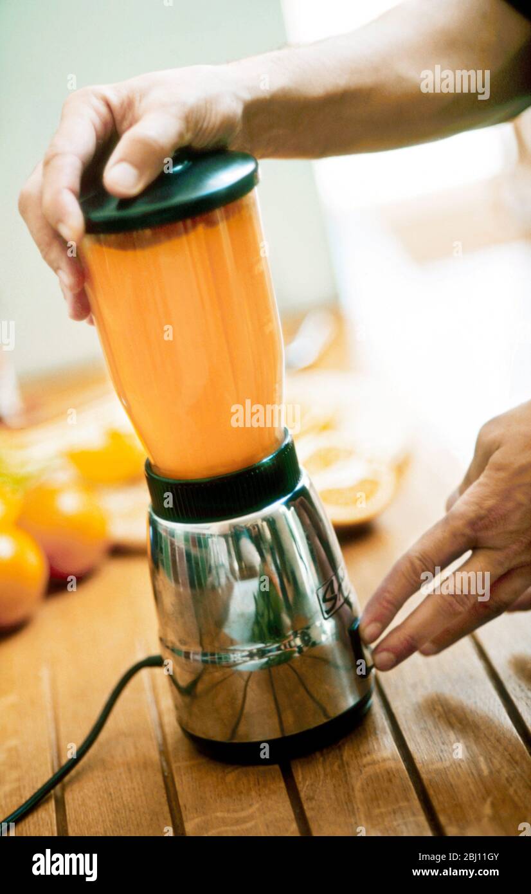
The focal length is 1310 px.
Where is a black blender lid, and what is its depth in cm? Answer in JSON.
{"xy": [175, 192], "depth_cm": 73.8}
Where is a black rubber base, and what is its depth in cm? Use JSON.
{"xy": [284, 741], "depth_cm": 83.3}
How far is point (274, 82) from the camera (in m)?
0.91
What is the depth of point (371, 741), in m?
0.84
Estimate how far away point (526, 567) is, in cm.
83.1
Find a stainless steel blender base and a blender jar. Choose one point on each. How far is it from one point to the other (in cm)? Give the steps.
Stainless steel blender base: pixel (259, 628), depth: about 80.7 cm
Blender jar: pixel (190, 314), depth: about 76.3 cm
Difference across the image: about 19.3 cm
Depth difference = 80.7 - 76.3 = 4.4 cm
Distance = sqrt(difference across the image^2 + depth difference^2) = sqrt(19.3^2 + 4.4^2) = 19.8 cm
